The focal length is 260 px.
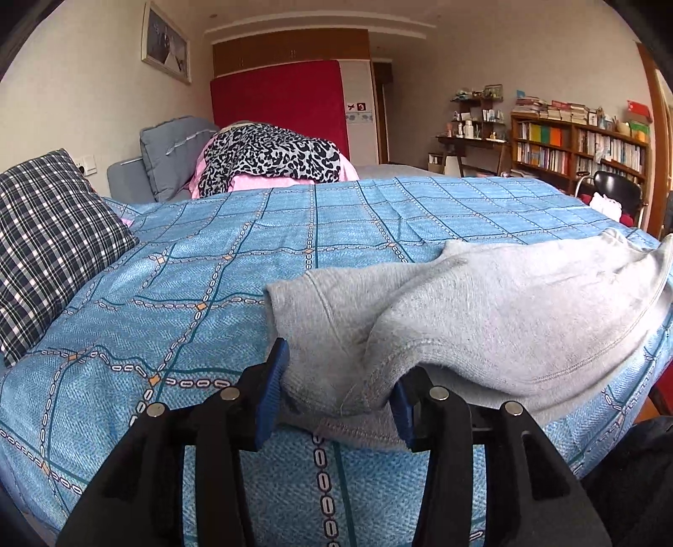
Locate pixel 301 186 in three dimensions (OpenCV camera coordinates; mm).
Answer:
(-99, -280, 752)

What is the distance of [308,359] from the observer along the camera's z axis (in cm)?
15.0

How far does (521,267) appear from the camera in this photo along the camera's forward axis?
24.8 centimetres

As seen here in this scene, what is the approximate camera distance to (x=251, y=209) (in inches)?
24.71

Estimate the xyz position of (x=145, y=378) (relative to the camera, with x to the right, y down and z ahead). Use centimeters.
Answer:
(-15.5, 8.2, 15.9)

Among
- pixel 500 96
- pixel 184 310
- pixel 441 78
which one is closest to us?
pixel 184 310

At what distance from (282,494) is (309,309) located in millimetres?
133

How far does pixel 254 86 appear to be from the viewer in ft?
8.964

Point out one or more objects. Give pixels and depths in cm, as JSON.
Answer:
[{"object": "grey pants", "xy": [483, 312], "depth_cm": 18.3}]

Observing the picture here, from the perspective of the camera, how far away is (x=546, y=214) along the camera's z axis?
53.3 centimetres

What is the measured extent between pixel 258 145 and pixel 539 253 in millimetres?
1205

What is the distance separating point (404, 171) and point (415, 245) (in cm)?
219.4

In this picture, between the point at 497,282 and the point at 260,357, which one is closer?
the point at 260,357

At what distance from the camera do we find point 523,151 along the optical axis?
1.997 metres

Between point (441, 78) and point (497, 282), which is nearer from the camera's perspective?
point (497, 282)

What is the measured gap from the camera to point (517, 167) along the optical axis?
7.118ft

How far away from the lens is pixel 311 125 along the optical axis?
10.315 ft

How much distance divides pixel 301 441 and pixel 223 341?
12.3 centimetres
